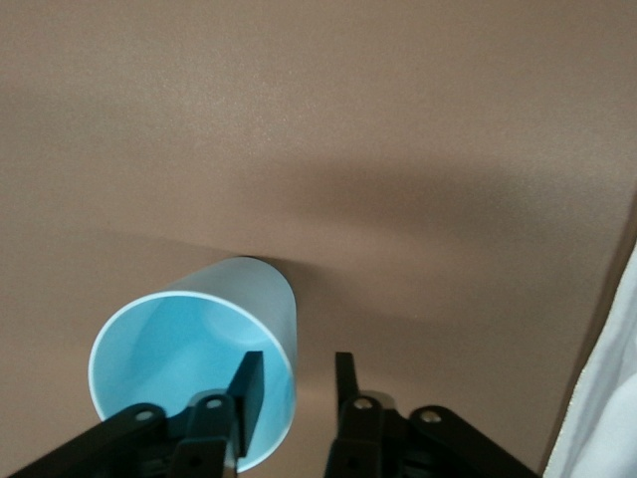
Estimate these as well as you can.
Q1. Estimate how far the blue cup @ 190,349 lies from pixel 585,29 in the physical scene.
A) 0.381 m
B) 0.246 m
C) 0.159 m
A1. B

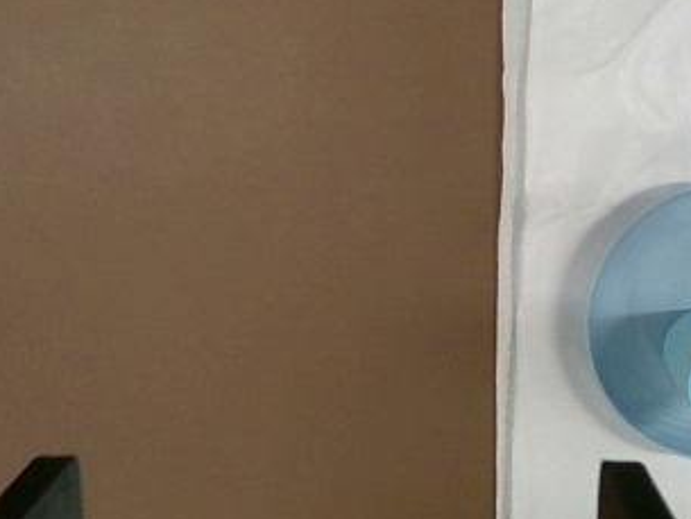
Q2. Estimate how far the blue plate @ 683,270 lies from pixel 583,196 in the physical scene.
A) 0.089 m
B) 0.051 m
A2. A

